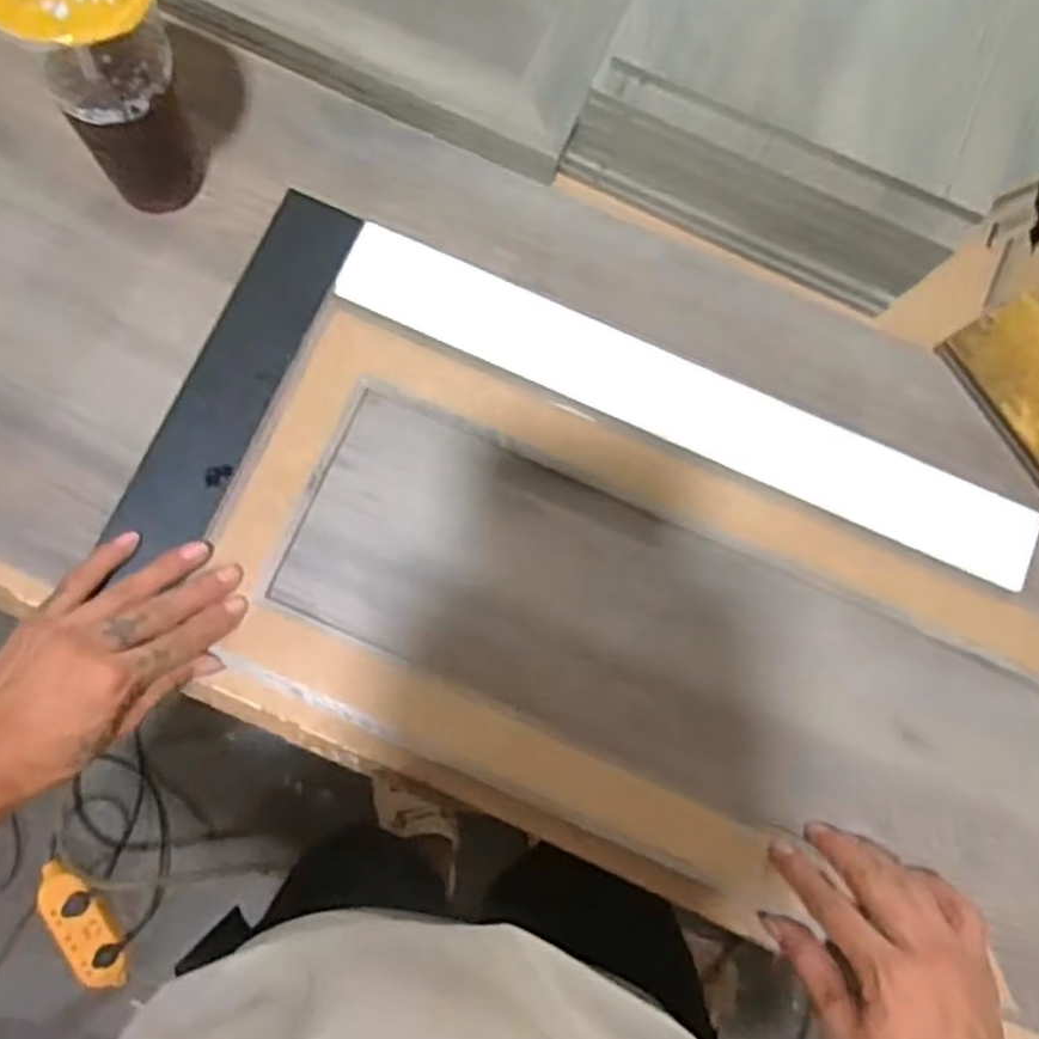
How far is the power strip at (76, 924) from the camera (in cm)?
124.2
